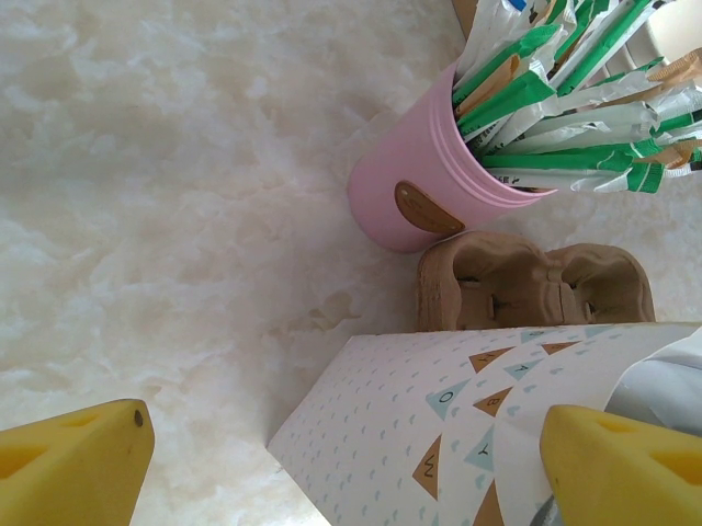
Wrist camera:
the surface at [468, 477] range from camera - 123 millimetres.
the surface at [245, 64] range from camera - 375 millimetres.
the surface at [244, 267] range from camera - 341 millimetres.
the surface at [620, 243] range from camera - 500 millimetres.
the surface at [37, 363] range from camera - 280 millimetres.
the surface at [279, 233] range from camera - 356 millimetres.
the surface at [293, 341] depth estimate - 343 millimetres.
